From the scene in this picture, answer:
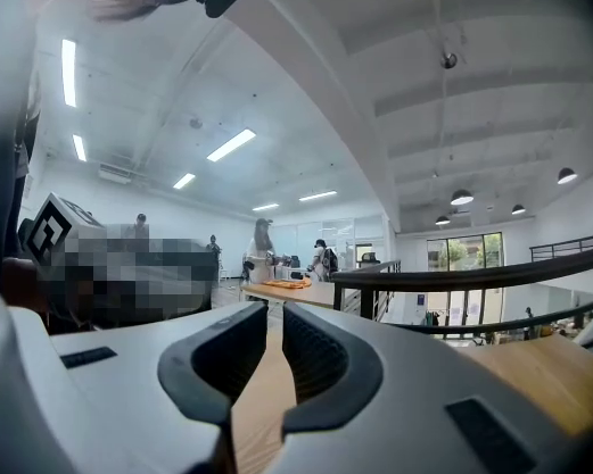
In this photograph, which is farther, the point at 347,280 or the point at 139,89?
the point at 139,89

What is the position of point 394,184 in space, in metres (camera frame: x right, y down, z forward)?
(3.586, -1.803, 5.674)

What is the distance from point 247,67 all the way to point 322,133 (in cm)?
225.6

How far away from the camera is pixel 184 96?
199.8 centimetres

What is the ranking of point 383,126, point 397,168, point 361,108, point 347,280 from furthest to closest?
1. point 397,168
2. point 383,126
3. point 361,108
4. point 347,280

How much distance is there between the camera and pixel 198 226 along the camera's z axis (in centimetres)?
603.1

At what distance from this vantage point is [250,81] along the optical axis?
209.5 centimetres

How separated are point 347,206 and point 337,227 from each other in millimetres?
877

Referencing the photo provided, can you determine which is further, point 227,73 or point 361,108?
point 361,108

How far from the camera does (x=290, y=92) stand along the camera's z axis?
95.49 inches

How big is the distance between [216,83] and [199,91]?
15.36 inches

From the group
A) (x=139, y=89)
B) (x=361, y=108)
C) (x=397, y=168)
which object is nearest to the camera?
(x=139, y=89)

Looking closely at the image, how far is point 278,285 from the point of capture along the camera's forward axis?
79.83 inches

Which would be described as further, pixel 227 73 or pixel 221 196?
pixel 221 196

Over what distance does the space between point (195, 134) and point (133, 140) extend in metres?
1.664

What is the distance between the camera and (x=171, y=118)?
247.4 centimetres

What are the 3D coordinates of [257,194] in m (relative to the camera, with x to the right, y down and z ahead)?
(-1.701, -1.860, 7.240)

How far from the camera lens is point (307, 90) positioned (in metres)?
0.949

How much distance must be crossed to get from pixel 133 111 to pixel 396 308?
6722 mm

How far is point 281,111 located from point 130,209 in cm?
556.7

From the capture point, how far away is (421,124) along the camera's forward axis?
2.977 m

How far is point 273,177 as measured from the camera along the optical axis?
19.203ft

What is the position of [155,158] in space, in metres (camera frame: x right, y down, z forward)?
(-4.276, -2.329, 3.809)
